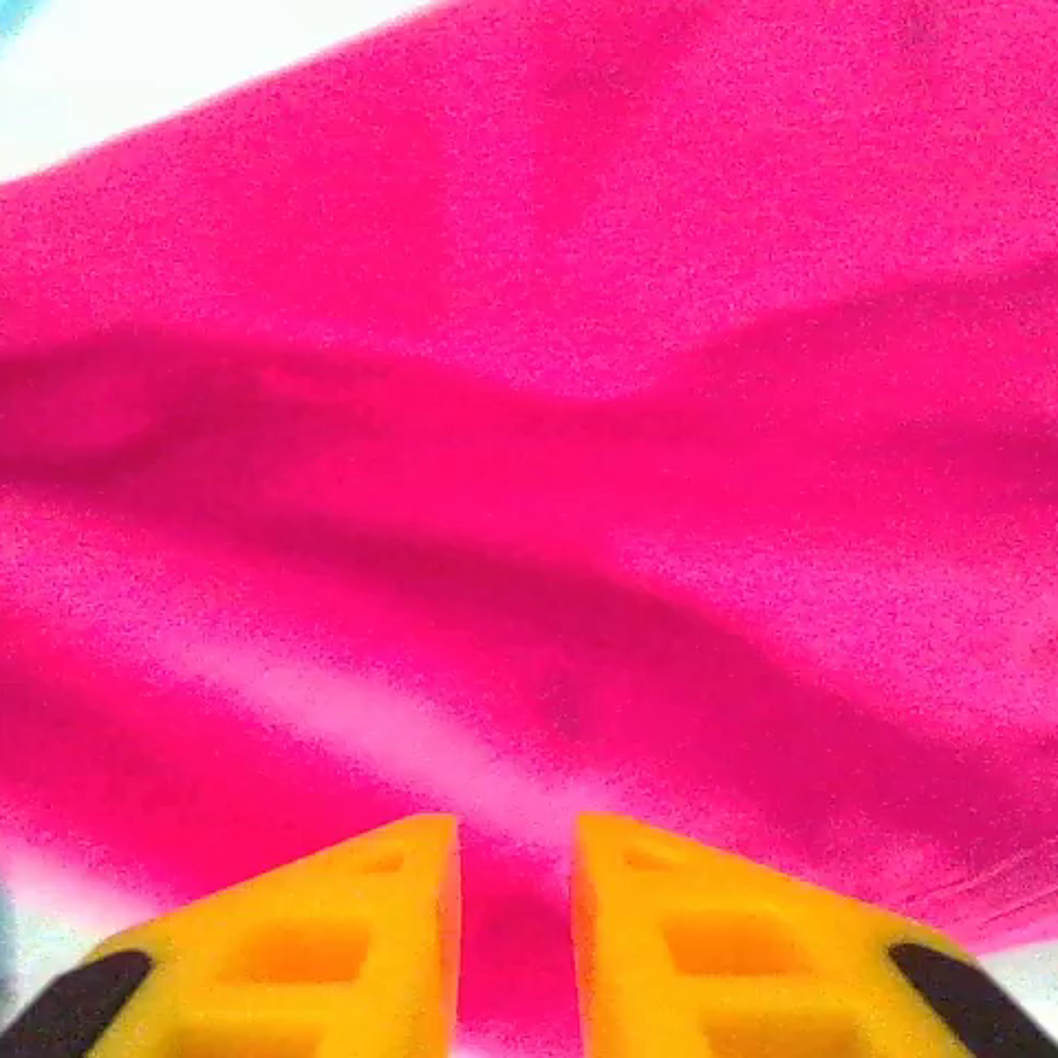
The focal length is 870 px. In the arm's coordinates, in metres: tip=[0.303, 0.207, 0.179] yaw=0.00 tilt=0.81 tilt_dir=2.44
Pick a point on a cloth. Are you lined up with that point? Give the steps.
Cloth: pixel (796, 594)
Spot straight below the gripper: (862, 702)
Error right in the picture ≈ -0.011 m
Error up in the picture ≈ 0.023 m
Picture right, in the arm's axes = (cos(yaw), sin(yaw)) = (cos(0.00), sin(0.00)) = (1.000, 0.000)
Picture up, in the arm's axes = (-sin(yaw), cos(yaw)) = (0.000, 1.000)
Move = error right * picture right + error up * picture up = -0.011 * (1.000, 0.000) + 0.023 * (0.000, 1.000) = (-0.011, 0.023) m
Target = tip + move = (0.303, 0.207) + (-0.011, 0.023) = (0.292, 0.230) m
Length of the move = sqrt((-0.011)^2 + 0.023^2) = 0.025 m
Lined up (within 0.02 m)? 0.025 >= 0.02, so no
